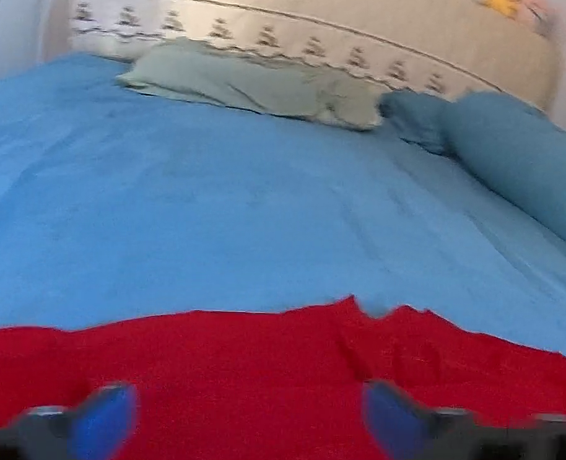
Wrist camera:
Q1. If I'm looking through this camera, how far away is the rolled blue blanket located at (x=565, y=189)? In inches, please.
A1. Depth: 29 inches.

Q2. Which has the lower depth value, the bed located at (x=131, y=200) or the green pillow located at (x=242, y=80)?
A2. That would be the bed.

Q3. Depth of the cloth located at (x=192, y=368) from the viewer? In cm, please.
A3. Its depth is about 24 centimeters.

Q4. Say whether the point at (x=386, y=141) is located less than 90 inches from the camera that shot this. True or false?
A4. true

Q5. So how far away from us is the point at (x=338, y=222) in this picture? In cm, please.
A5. Approximately 53 centimeters.

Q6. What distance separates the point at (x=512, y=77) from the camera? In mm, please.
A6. Roughly 1530 millimeters.

